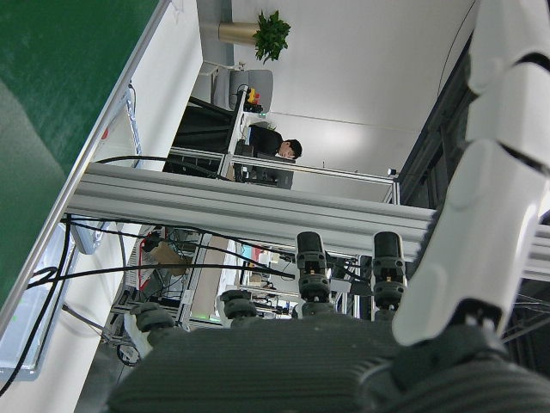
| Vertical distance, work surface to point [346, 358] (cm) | 19 |
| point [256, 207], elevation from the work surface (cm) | 14 |
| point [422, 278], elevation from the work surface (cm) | 20 |
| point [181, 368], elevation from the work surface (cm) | 16 |
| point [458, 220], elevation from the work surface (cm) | 21 |
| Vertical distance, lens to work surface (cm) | 17 |
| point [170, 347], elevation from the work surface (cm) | 15 |
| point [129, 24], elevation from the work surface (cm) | 0 |
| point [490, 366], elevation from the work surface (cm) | 21 |
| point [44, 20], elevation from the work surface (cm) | 0 |
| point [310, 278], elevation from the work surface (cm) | 19 |
